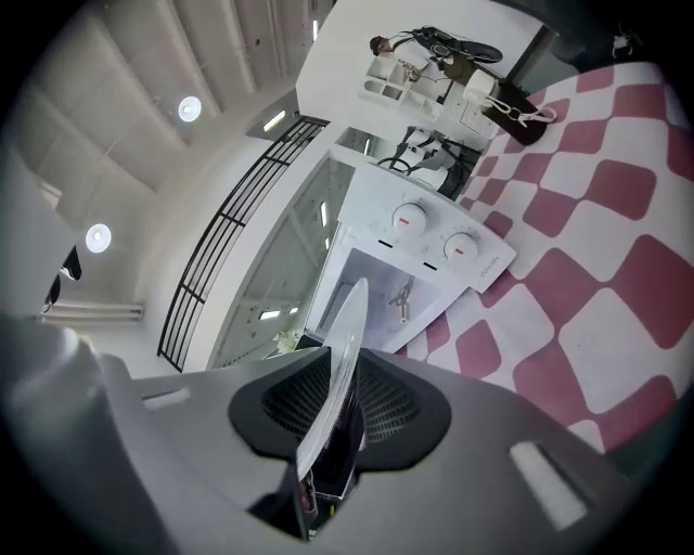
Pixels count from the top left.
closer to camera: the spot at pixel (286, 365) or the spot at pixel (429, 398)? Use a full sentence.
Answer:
Comparing the spot at pixel (286, 365) with the spot at pixel (429, 398), the nearer to the camera is the spot at pixel (429, 398).
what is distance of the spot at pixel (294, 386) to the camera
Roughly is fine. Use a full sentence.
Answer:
The depth of the spot at pixel (294, 386) is 7 cm.
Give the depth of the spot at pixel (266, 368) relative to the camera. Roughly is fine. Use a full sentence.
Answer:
The spot at pixel (266, 368) lies at roughly 7 cm from the camera.
